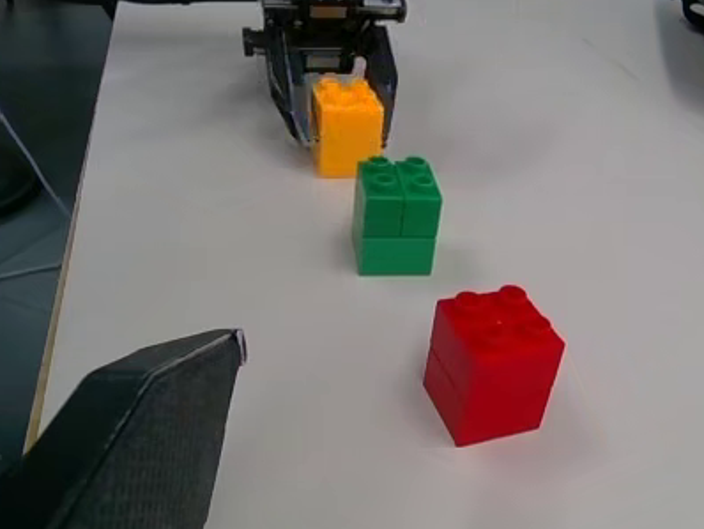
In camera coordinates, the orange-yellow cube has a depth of 34.6 cm.
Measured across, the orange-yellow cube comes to 3.4 cm.
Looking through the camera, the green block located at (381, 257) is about 29.8 cm away.
